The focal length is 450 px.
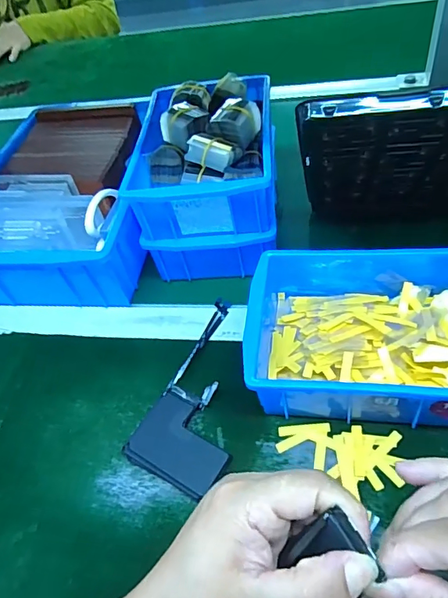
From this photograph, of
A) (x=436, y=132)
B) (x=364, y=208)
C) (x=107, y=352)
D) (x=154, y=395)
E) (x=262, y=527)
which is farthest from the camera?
(x=364, y=208)

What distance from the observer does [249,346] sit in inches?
13.39

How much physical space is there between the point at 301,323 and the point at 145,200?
0.571 feet

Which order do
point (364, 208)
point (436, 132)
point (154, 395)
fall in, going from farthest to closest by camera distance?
point (364, 208), point (154, 395), point (436, 132)

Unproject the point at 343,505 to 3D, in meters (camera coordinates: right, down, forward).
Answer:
(0.051, 0.088, 0.192)

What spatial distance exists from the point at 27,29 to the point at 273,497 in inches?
47.35

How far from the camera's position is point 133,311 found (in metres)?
0.473

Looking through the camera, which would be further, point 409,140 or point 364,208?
point 364,208

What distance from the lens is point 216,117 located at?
42.5 cm

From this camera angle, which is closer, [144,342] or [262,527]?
[262,527]

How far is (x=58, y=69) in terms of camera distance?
945 millimetres

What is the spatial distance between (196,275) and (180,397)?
141mm

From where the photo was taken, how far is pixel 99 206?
0.480 meters

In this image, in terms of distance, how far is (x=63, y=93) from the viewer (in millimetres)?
850

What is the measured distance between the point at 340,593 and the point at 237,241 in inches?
12.01

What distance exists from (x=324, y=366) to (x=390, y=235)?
229 mm

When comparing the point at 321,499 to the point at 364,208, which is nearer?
the point at 321,499

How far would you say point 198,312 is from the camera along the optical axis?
0.451 meters

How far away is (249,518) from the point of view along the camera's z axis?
191mm

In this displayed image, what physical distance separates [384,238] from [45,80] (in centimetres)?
77.7

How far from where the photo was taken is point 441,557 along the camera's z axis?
0.165 m

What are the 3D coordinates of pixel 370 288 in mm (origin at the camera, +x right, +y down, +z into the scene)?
(133, -9, 409)

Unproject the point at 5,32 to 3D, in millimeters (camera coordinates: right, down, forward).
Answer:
(-500, -610, 1035)
